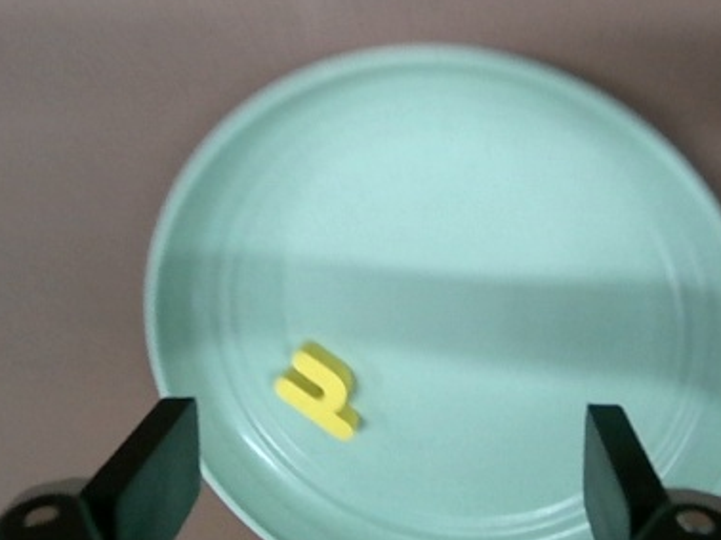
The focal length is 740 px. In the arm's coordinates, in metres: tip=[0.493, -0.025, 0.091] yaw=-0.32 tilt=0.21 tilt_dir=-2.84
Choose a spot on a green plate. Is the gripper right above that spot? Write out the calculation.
Green plate: at (453, 216)
Going straight down, the gripper lands at: (456, 291)
Gap right in the picture: about -0.001 m
Gap up in the picture: about 0.027 m
Picture right, in the arm's axes = (cos(yaw), sin(yaw)) = (cos(-0.32), sin(-0.32)) = (0.949, -0.315)
Picture up, in the arm's axes = (-sin(yaw), cos(yaw)) = (0.315, 0.949)
Move = gap right * picture right + gap up * picture up = -0.001 * (0.949, -0.315) + 0.027 * (0.315, 0.949) = (0.008, 0.026) m
Target = tip + move = (0.493, -0.025) + (0.008, 0.026) = (0.501, 0.001) m
Distance to move = sqrt(0.008^2 + 0.026^2) = 0.027 m
Lined up (within 0.02 m)? 0.027 >= 0.02, so no
